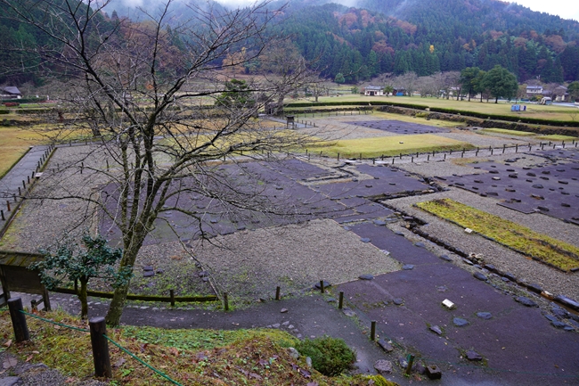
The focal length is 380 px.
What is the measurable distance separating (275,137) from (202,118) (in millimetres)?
1707

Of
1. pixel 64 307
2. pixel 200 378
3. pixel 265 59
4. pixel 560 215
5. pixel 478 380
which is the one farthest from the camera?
pixel 560 215

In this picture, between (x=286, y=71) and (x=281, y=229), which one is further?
(x=281, y=229)

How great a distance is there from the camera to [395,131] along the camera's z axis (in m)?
42.0

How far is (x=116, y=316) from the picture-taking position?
7424mm

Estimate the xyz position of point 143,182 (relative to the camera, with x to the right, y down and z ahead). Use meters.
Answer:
(-3.11, -0.23, 8.08)

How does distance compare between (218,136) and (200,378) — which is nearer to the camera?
(200,378)

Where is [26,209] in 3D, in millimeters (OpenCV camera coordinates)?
(-11799, 719, 16996)

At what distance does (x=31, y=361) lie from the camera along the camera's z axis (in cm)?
520

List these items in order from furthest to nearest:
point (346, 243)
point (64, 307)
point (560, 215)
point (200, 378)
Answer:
point (560, 215)
point (346, 243)
point (64, 307)
point (200, 378)

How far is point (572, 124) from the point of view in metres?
42.5

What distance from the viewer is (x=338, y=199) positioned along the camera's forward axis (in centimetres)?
1841

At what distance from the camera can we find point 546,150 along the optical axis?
3270cm

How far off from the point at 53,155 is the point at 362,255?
2626cm

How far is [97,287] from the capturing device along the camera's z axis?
10.6 meters

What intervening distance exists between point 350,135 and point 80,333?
116 ft

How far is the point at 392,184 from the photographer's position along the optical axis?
847 inches

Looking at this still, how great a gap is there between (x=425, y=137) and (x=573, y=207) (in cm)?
2044

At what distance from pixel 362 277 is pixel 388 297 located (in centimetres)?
117

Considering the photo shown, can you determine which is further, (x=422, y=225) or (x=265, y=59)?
(x=422, y=225)

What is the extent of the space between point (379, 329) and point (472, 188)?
1483 centimetres

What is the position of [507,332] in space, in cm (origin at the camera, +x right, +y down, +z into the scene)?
(520, 334, 900)

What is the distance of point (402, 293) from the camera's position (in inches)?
419
